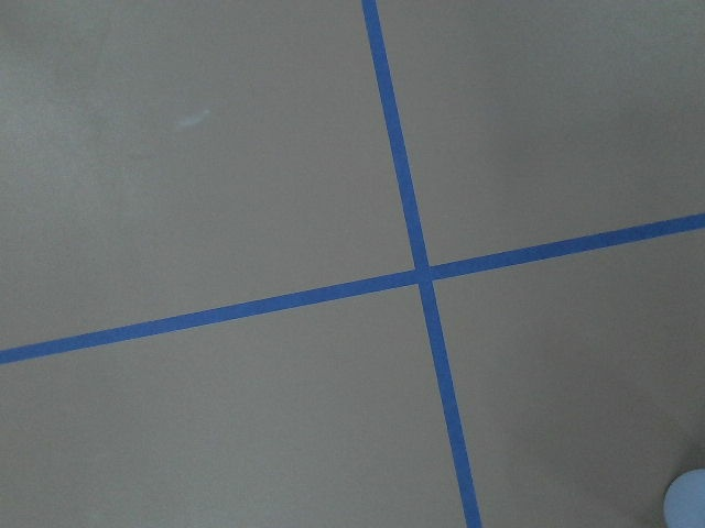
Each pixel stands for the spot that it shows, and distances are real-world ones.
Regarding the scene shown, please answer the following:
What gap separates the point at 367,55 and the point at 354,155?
73 millimetres

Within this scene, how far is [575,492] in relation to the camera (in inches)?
13.56

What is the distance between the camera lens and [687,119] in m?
0.349

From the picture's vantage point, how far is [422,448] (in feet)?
1.157

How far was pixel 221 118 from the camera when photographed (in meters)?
0.371

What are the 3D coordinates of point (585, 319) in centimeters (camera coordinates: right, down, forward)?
(15.8, 3.6, 34.8)

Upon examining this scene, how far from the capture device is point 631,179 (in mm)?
350

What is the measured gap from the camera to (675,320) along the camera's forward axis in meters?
0.344

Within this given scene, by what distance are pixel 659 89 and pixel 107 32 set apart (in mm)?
398

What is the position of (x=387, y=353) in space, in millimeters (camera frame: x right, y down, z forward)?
(24, 60, 357)

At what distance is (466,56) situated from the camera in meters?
0.361

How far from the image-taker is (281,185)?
1.201 feet

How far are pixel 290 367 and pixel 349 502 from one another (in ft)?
0.332

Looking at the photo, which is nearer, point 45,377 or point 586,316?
point 586,316

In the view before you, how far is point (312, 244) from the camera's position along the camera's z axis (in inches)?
14.29

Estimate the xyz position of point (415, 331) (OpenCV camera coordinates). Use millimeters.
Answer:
(44, 45, 356)

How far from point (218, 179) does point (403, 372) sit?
190 mm

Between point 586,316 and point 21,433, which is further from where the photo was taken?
point 21,433

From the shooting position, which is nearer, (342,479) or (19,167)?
(342,479)

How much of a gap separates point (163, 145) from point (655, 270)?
356 millimetres

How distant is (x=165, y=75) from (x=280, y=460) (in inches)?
11.43
